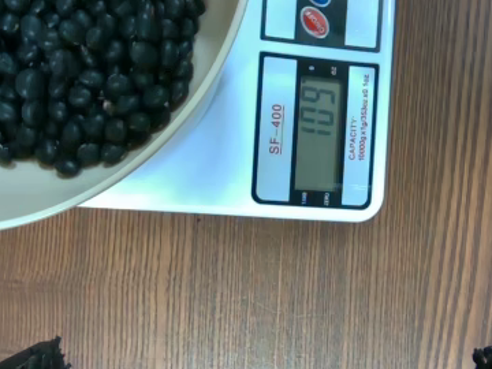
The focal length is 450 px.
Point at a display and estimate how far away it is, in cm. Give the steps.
Position in the image: (316, 178)
Opposite edges: (317, 190), (319, 78)
Size in the image = sqrt((319 - 317)^2 + (190 - 78)^2) = 112 px
Actual size: about 5.1 cm
Depth = focal length * actual size / size in the image = 450 * 5.1 / 112 = 20.5 cm
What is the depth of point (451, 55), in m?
0.221
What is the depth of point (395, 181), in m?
0.222
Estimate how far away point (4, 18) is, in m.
0.160
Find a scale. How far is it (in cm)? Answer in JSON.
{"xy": [279, 157], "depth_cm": 20.0}
